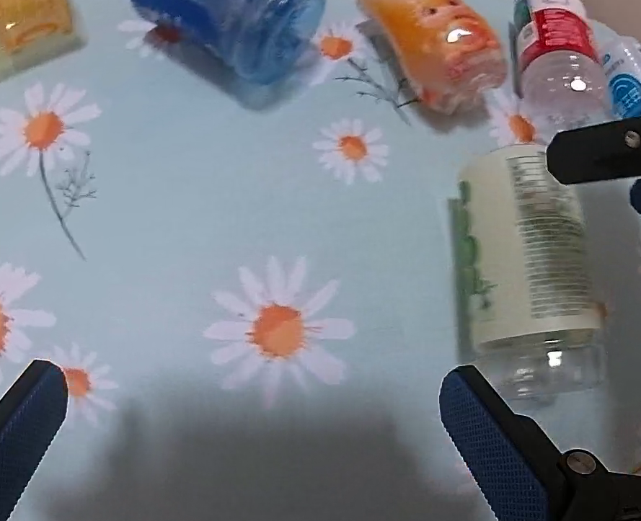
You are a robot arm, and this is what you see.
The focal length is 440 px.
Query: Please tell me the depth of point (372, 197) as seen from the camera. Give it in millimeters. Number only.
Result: 220
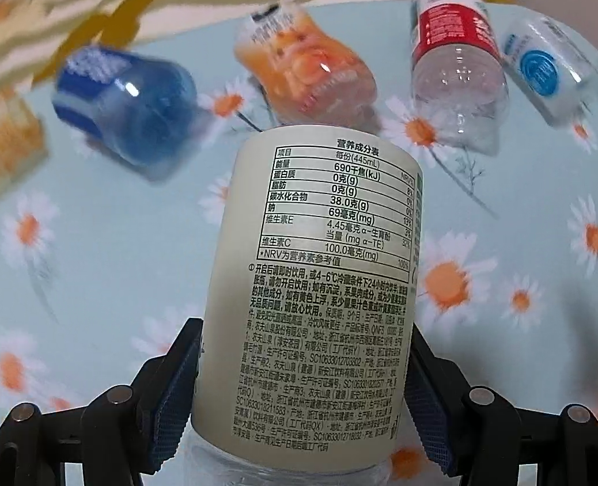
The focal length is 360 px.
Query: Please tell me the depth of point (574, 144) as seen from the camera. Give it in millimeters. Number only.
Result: 219
